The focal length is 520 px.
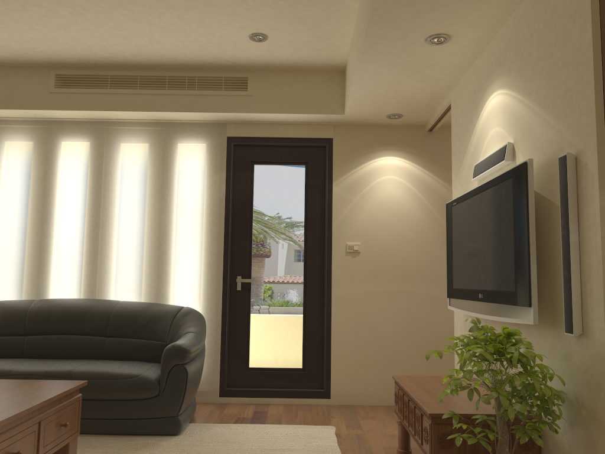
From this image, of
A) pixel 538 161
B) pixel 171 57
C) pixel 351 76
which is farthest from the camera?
pixel 171 57

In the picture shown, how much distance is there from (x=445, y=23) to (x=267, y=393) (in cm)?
339

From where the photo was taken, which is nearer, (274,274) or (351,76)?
(351,76)

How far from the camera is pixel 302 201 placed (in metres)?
4.99

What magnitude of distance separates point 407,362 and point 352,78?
8.37 feet

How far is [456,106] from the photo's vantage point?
3957 mm

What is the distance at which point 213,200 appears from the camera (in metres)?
4.91

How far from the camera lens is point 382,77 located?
151 inches

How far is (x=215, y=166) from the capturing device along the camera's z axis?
4.95m

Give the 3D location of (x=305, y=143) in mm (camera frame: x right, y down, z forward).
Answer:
(31, -790, 4985)

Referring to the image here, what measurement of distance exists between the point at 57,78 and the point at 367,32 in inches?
120

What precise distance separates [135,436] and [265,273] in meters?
1.81

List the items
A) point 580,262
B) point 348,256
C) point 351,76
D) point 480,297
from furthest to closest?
1. point 348,256
2. point 351,76
3. point 480,297
4. point 580,262

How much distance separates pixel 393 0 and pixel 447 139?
7.90 feet

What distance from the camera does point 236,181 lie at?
16.3 ft

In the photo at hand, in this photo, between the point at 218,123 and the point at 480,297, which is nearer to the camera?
the point at 480,297

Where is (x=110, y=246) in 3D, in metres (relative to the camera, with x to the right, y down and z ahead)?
(-1.78, 0.18, 4.87)

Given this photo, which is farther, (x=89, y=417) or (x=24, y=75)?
(x=24, y=75)

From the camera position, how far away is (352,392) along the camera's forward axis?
475 centimetres

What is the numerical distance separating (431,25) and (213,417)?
3.30m

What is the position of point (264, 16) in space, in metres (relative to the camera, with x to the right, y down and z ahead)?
(-0.27, -1.52, 3.78)

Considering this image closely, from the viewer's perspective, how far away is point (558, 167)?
7.48ft

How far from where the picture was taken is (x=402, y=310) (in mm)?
4831
